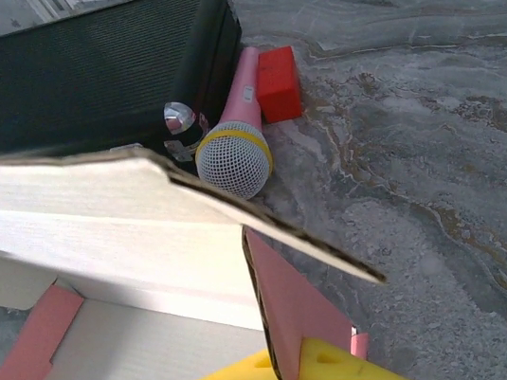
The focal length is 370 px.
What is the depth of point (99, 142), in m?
0.259
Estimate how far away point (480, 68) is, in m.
0.286
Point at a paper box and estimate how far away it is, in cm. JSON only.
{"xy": [124, 353], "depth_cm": 22.6}
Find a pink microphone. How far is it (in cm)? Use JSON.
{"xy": [233, 159], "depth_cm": 23.6}
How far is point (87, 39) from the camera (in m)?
0.338
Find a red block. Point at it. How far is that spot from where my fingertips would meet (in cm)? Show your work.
Where the fingertips would meet: pixel (297, 362), depth ≈ 9.3 cm
Red block: pixel (278, 91), depth ≈ 28.6 cm
Ahead = object depth − fingertip depth = 28.6 − 9.3 = 19.3 cm
Right of the fingertips ≈ -1.3 cm
Down from the fingertips ≈ -13.6 cm
Straight-line distance = √(ahead² + right² + down²) = √(19.3² + (-1.3)² + (-13.6)²) = 23.6 cm
